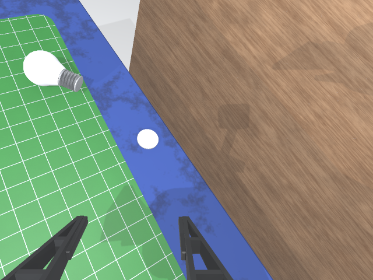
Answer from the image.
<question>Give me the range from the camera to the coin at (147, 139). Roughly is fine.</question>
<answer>about 25cm</answer>
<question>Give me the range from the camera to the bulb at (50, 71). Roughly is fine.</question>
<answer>about 22cm</answer>
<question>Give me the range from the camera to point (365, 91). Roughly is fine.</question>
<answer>about 37cm</answer>
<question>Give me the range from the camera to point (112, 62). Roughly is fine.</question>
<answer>about 28cm</answer>
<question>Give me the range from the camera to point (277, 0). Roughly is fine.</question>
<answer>about 41cm</answer>
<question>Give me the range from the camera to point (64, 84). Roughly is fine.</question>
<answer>about 23cm</answer>
